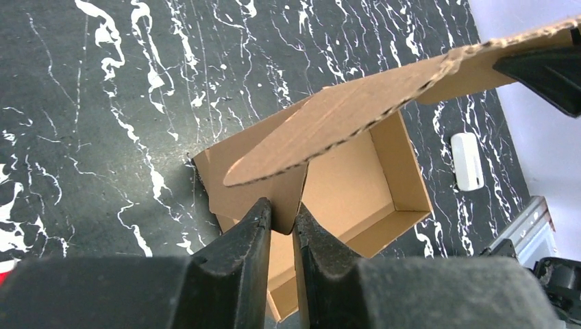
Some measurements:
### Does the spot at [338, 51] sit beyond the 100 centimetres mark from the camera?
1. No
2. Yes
1

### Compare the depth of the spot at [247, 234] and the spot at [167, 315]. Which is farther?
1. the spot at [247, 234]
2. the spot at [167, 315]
1

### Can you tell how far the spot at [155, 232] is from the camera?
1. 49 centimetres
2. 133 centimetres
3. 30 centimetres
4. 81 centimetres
3

